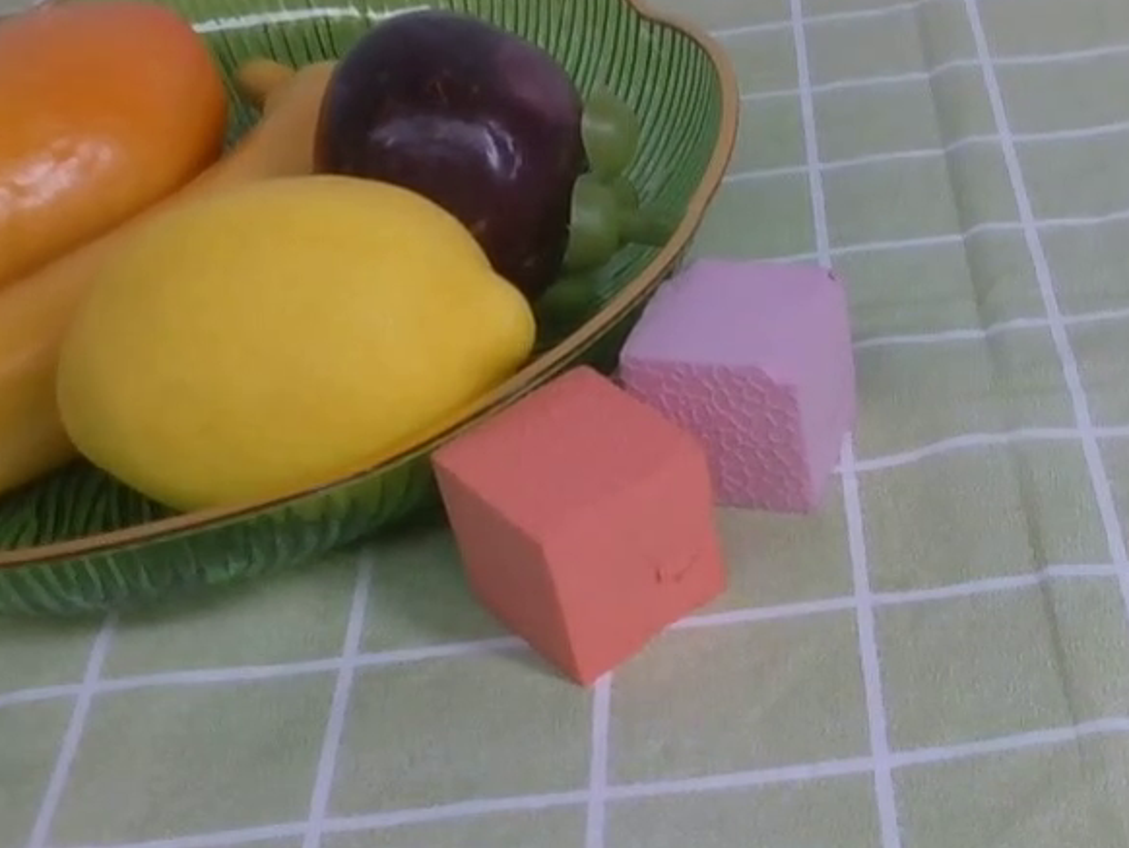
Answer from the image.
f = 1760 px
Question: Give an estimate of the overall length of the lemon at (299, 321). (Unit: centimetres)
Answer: 8.2 cm

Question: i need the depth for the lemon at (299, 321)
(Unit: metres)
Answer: 0.302 m

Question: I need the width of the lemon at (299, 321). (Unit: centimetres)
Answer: 5.4 cm

